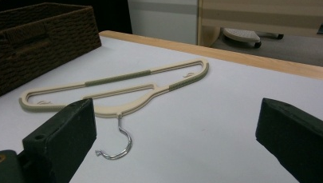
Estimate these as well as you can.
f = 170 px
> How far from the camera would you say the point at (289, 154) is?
approx. 0.07 m
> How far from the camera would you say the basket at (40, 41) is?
approx. 0.43 m
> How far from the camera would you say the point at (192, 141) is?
approx. 0.25 m
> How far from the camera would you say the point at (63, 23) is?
approx. 0.45 m
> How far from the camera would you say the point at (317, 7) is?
approx. 1.03 m
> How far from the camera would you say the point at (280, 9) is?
approx. 1.14 m
